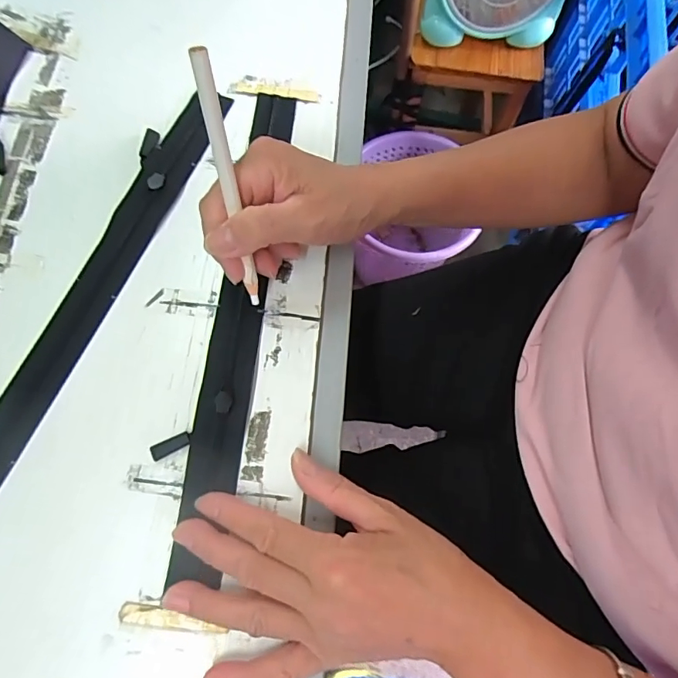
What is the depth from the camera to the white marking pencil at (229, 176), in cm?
26.5
